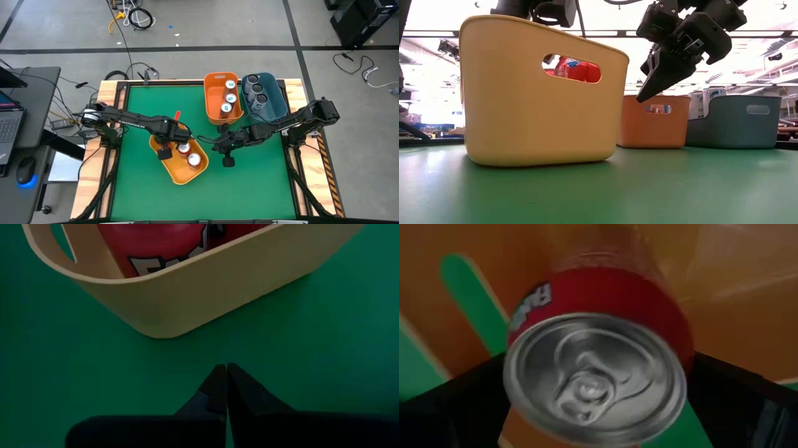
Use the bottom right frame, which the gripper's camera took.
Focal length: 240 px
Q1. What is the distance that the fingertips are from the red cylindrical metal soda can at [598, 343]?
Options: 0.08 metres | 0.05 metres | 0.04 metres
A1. 0.04 metres

